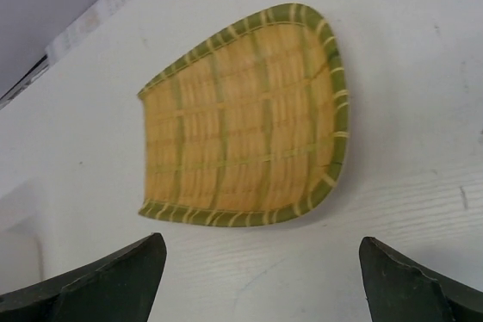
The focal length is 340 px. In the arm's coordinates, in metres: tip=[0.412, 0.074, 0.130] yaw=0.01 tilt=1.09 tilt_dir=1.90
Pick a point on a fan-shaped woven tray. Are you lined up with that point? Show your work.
Fan-shaped woven tray: pixel (245, 125)
Where the gripper would land if it went straight down: (349, 245)
Gap right in the image ~ -0.085 m
Gap up in the image ~ 0.103 m
Image right, in the arm's axes = (cos(yaw), sin(yaw)) = (cos(0.01), sin(0.01)) = (1.000, 0.010)
Image up, in the arm's axes = (-sin(yaw), cos(yaw)) = (-0.010, 1.000)
Move = gap right * image right + gap up * image up = -0.085 * (1.000, 0.010) + 0.103 * (-0.010, 1.000) = (-0.086, 0.102) m
Target = tip + move = (0.412, 0.074) + (-0.086, 0.102) = (0.326, 0.176) m
Distance to move = sqrt((-0.086)**2 + 0.102**2) = 0.133 m
Lined up (within 0.02 m)? 0.133 >= 0.02, so no
